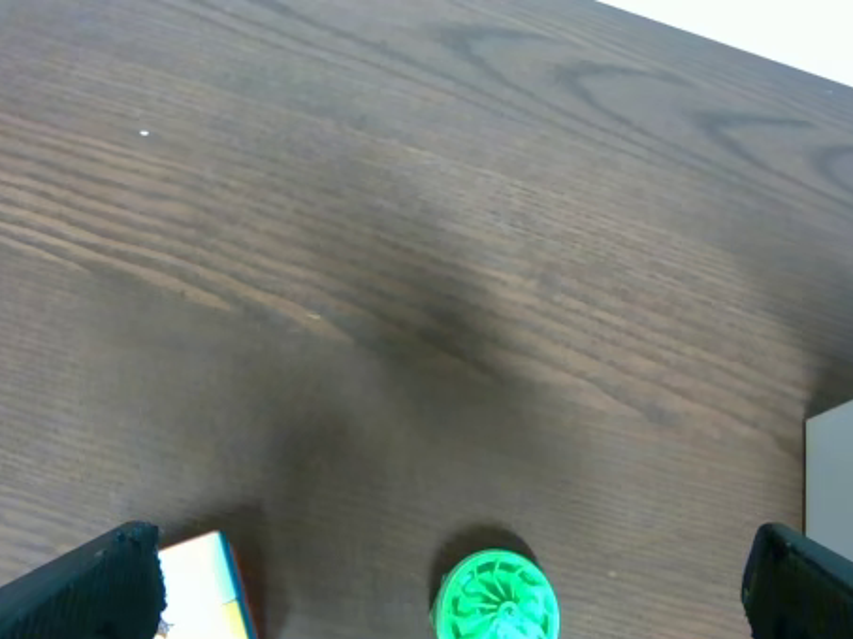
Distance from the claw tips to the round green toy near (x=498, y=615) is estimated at 174 mm.
